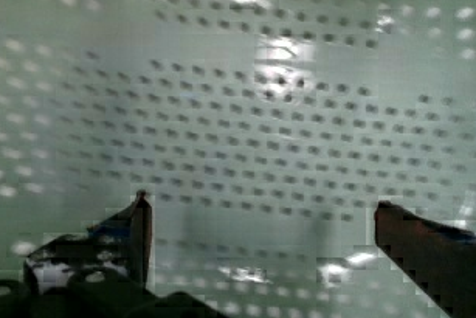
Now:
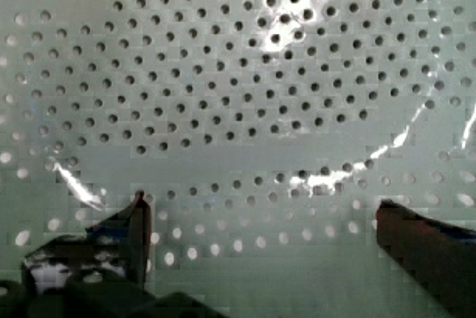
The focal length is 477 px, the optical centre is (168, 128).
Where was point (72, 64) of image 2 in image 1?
out of view
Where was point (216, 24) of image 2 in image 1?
out of view
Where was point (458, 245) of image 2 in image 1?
on the gripper
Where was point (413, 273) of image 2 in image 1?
on the gripper
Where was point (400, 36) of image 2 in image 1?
out of view
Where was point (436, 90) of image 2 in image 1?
out of view
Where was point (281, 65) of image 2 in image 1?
out of view
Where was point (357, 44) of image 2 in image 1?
out of view
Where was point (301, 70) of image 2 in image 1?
out of view
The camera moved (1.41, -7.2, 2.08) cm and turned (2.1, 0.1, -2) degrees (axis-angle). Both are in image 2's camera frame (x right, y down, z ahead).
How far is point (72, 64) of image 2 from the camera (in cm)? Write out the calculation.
Same point in image 1: out of view, so can't triangulate
Estimated depth: about 17.4 cm
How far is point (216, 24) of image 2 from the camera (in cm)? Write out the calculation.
Same point in image 1: out of view, so can't triangulate
Estimated depth: about 17.4 cm
